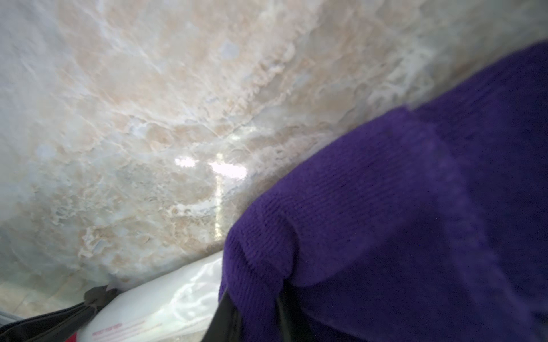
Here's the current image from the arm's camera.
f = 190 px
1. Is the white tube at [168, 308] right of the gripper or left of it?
Left
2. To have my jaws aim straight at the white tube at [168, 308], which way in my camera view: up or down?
Down
